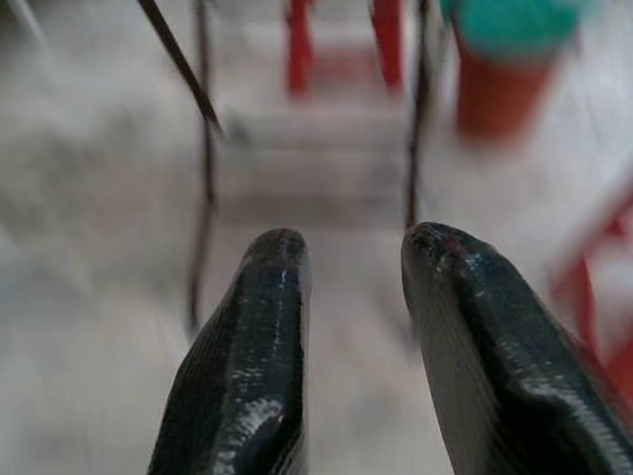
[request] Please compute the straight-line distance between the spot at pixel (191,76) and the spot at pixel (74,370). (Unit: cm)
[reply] 57.8 cm
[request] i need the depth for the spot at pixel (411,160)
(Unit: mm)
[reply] 857 mm
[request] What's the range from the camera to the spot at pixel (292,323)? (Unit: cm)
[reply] 6.5 cm
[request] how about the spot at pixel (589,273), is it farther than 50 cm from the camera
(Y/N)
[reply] Y
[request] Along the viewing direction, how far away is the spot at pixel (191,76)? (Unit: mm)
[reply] 729 mm
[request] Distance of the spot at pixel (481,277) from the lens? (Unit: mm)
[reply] 71 mm
